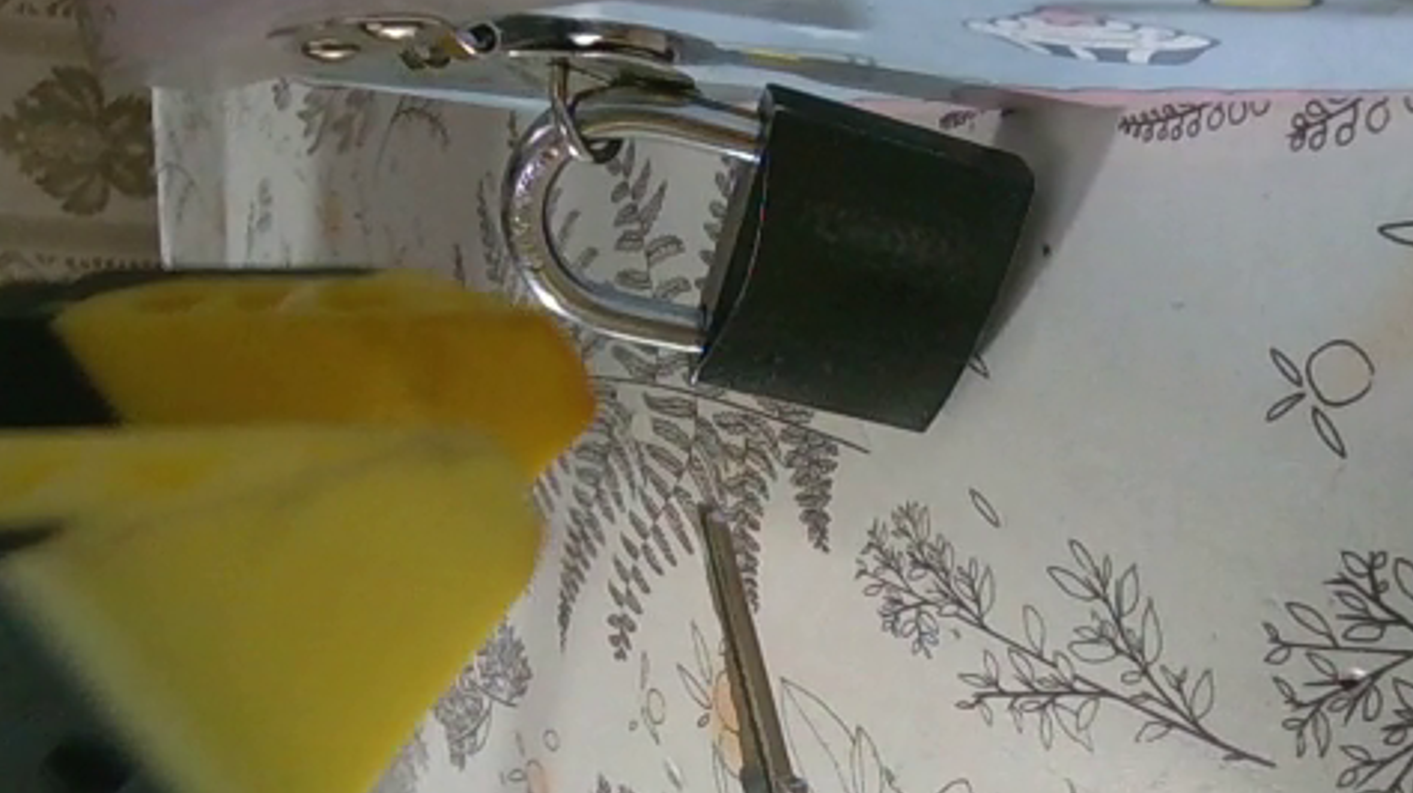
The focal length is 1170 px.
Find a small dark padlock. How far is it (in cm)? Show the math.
Location: (871, 228)
Edge pixels: (713, 383), (796, 93)
Size in pixels = √((796 - 713)² + (383 - 93)²) = 302 px
Physical size ≈ 3.1 cm
Depth = focal length × physical size / size in pixels = 1170 × 3.1 / 302 = 12.0 cm
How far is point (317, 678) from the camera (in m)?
0.099
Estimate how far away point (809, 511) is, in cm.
16.0
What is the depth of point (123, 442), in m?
0.098
